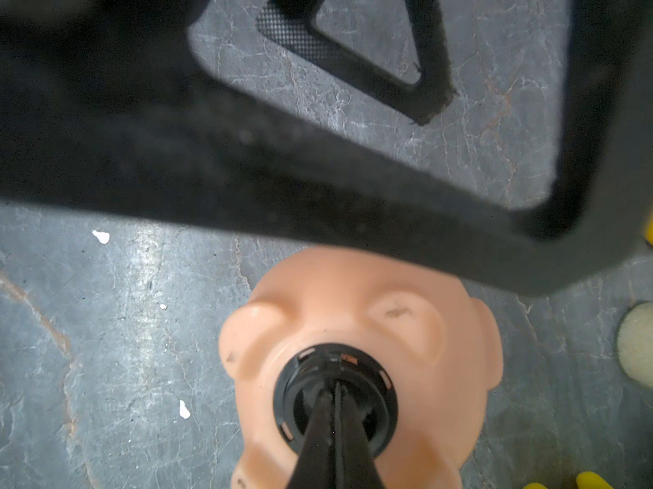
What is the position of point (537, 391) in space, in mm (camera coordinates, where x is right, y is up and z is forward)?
(162, -105, 207)

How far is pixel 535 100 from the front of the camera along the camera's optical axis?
0.690 feet

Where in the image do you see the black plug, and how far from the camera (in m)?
(288, 402), 0.093 m

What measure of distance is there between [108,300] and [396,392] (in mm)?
183

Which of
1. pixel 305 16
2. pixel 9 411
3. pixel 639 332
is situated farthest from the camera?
pixel 639 332

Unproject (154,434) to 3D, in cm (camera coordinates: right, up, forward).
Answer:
(-11.0, -11.4, 17.9)

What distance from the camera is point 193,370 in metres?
0.182

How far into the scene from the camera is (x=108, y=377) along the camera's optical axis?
0.176 m

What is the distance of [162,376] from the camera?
180 millimetres

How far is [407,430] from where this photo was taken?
9.2 cm

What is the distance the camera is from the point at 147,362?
0.587 ft

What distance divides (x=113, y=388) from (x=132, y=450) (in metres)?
0.038

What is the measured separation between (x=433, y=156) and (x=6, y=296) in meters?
0.291

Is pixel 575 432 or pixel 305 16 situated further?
pixel 575 432

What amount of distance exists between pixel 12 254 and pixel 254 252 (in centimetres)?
14.4

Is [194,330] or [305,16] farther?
[194,330]

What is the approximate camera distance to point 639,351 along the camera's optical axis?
0.199 m

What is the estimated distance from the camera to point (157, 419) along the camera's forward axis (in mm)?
179
